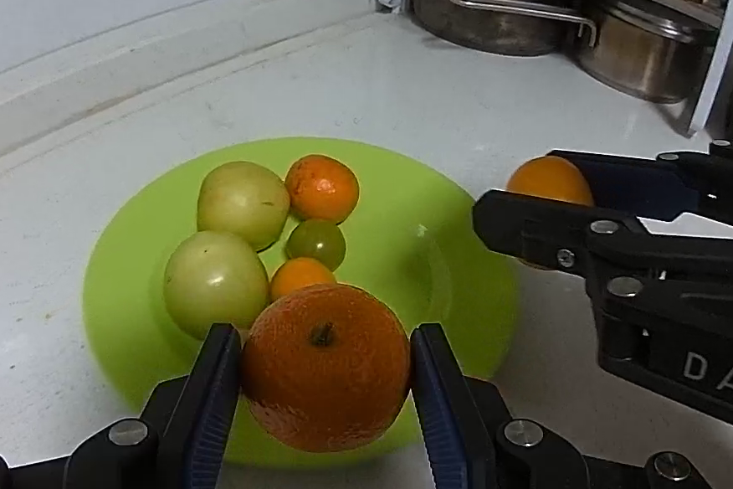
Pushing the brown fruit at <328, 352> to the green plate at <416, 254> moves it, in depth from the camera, farther
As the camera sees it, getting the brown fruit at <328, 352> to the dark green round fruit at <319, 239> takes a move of 4 mm to the left, 13 mm up and 154 mm forward.
